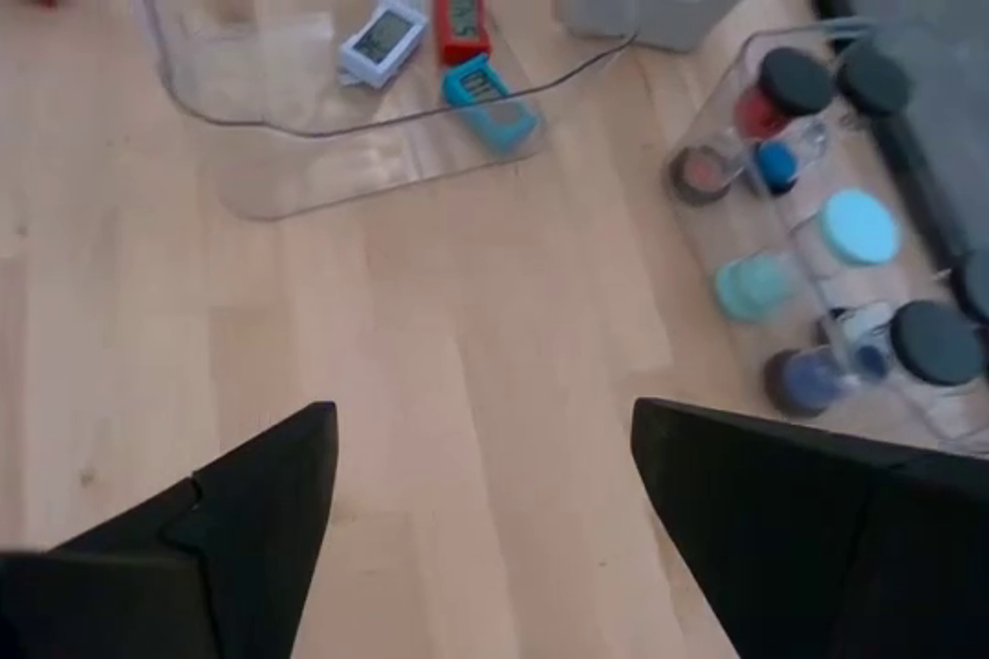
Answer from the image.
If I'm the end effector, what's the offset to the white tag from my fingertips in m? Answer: 0.051 meters left, 0.096 meters up and 0.350 meters forward
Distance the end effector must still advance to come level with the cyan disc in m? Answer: roughly 0.220 meters
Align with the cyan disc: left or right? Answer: right
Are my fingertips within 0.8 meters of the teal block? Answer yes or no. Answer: yes
